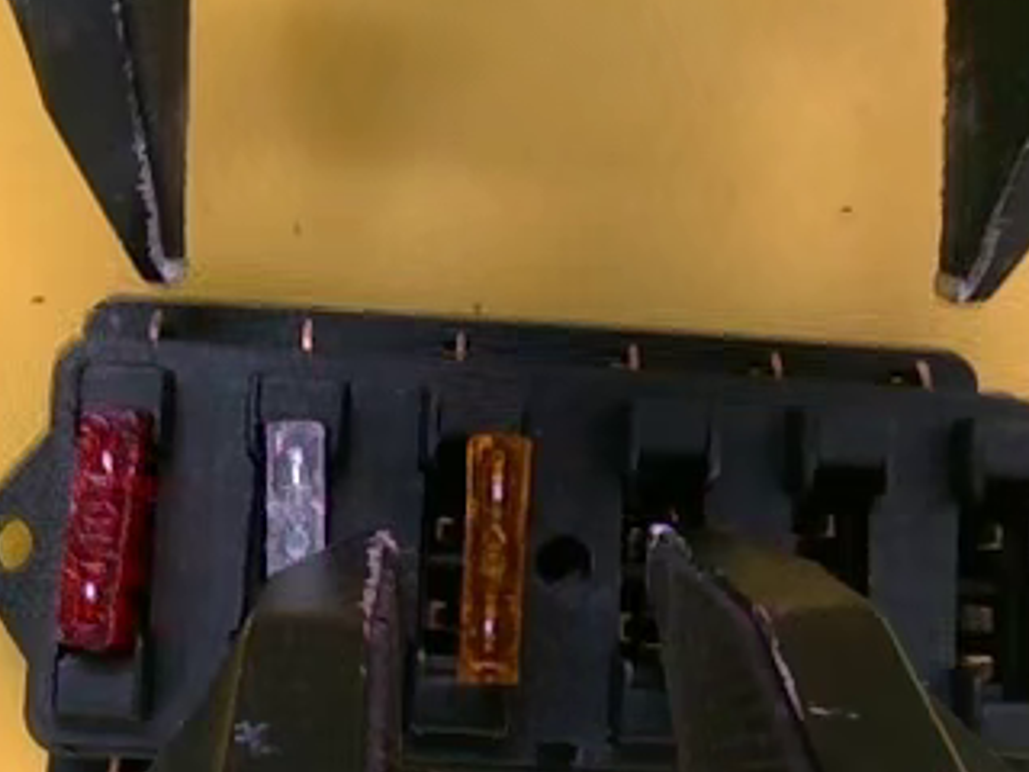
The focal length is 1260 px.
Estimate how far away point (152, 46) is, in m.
0.101
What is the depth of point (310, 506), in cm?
10.6
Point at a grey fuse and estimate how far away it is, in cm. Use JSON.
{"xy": [300, 496], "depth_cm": 10.6}
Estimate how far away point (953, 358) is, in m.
0.127
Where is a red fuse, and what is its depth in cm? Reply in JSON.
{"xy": [104, 529], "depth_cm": 10.2}
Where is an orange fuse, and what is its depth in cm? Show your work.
Location: (496, 551)
Edges: (487, 684), (501, 434)
Apparent span = √((501 - 487)² + (684 - 434)²) = 250 px
True span ≈ 2.1 cm
Depth = focal length · true span / apparent span = 1260 · 2.1 / 250 = 10.6 cm
